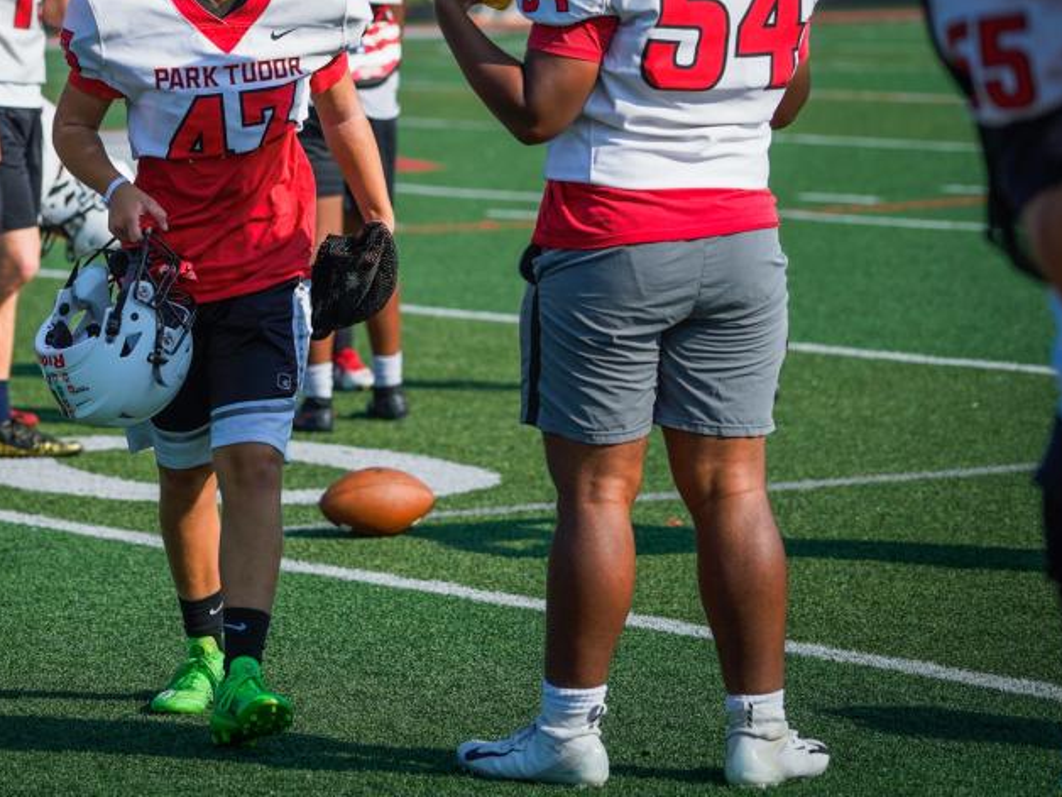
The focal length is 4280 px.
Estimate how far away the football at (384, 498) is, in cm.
1323.4
